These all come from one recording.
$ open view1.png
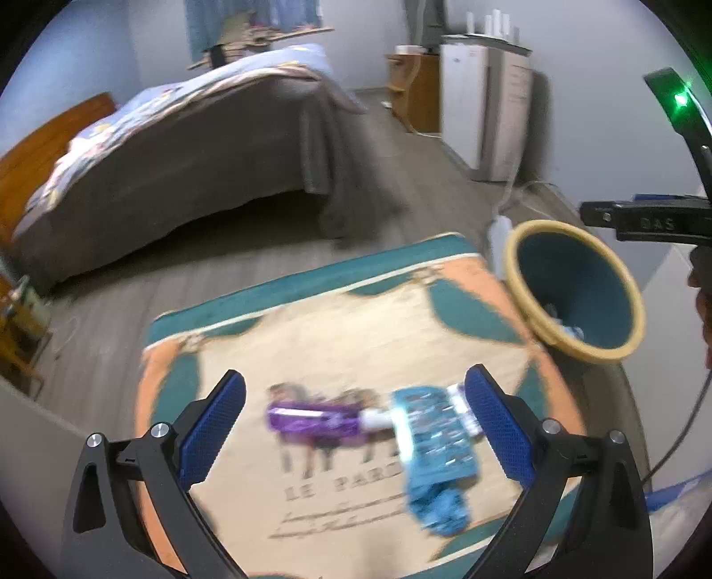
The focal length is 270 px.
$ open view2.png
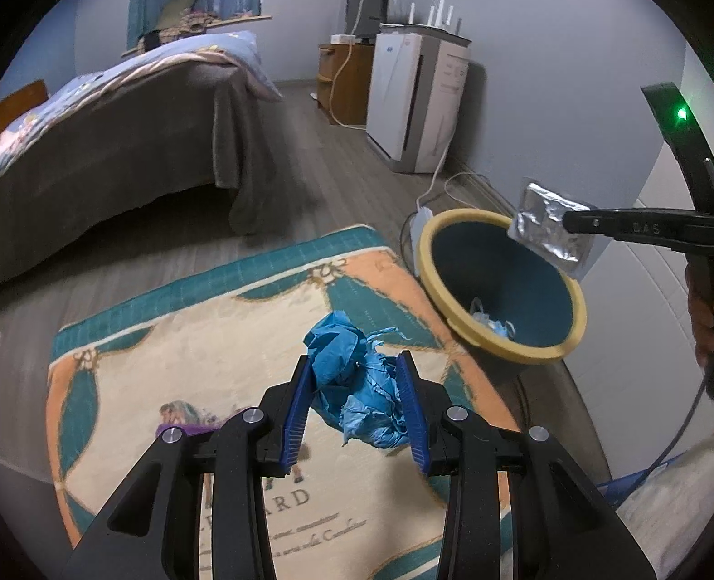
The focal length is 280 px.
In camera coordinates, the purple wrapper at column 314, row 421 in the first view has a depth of twenty-three centimetres.
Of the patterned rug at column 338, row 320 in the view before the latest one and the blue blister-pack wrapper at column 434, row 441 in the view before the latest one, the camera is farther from the patterned rug.
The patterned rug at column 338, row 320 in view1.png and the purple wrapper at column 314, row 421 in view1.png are thirteen centimetres apart.
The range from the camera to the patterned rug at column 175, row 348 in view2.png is twenty-four centimetres.
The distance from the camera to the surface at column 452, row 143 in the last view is one hundred two centimetres.
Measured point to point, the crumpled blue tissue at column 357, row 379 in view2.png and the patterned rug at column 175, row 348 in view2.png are twenty-three centimetres apart.
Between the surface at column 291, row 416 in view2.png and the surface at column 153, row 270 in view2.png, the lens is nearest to the surface at column 291, row 416 in view2.png.
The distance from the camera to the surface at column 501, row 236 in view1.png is sixty-seven centimetres.
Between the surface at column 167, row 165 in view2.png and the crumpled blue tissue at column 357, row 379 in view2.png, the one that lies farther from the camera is the surface at column 167, row 165 in view2.png.
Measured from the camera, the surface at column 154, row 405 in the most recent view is twenty centimetres away.
